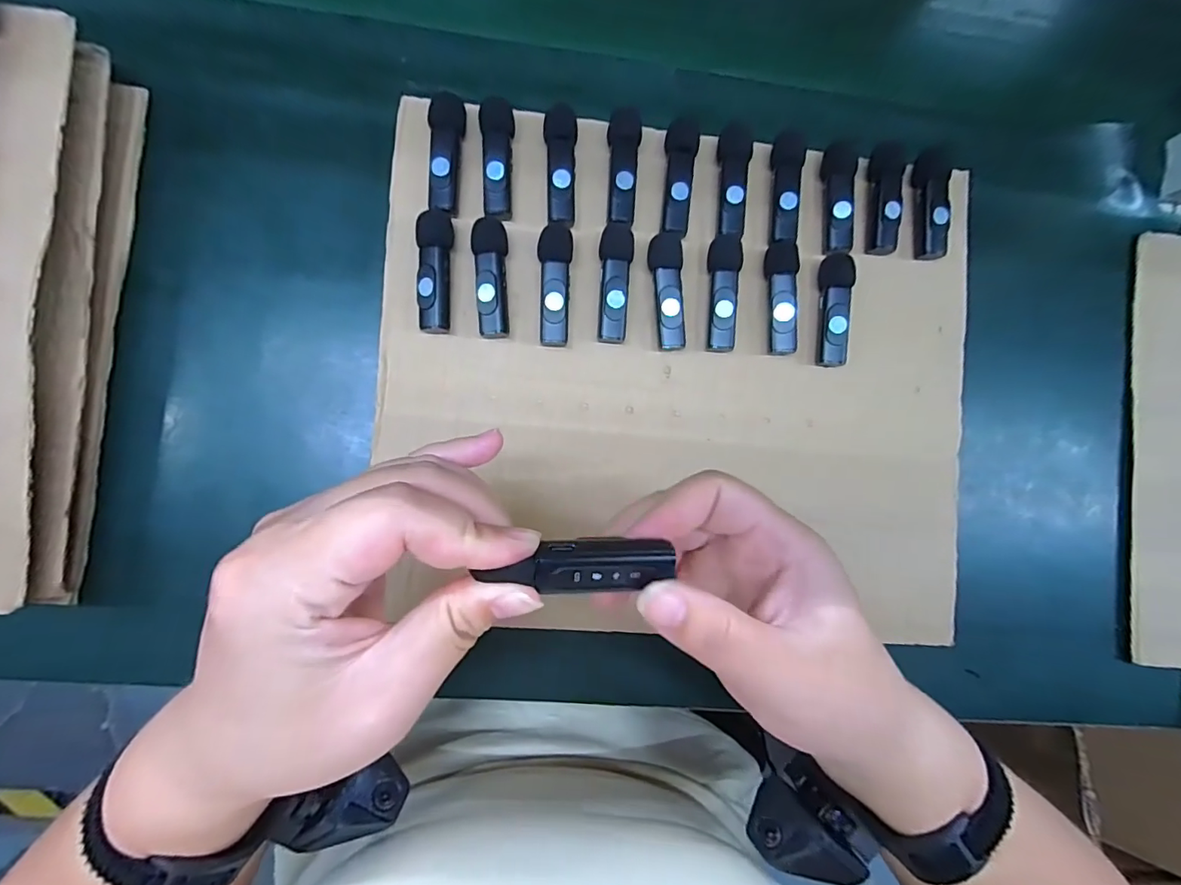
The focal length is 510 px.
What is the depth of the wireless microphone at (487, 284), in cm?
28.3
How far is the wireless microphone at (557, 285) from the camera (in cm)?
28.7
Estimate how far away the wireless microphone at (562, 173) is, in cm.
29.0
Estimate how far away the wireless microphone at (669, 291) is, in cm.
29.1
